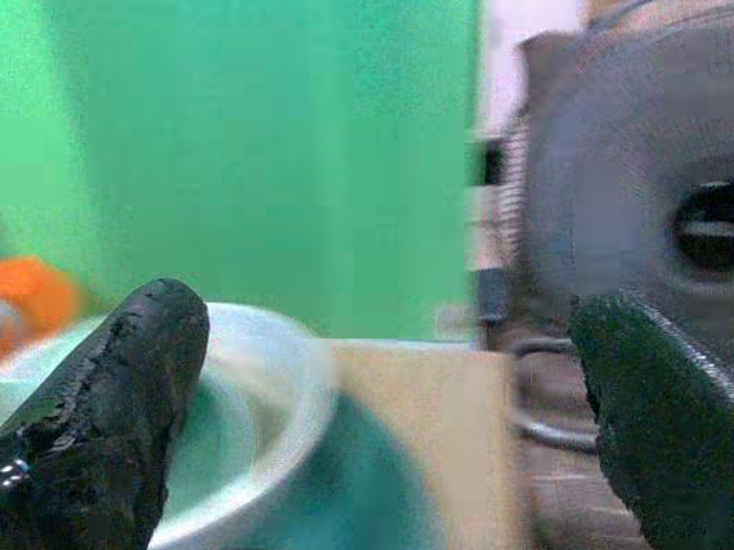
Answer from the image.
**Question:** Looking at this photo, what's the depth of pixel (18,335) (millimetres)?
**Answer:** 321

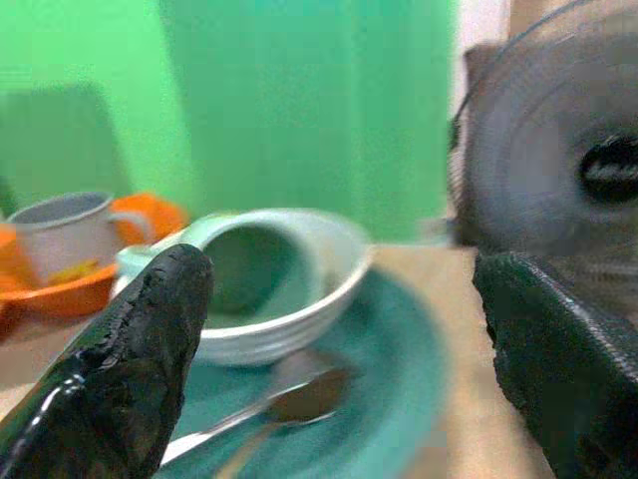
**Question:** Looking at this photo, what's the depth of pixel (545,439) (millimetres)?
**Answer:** 74

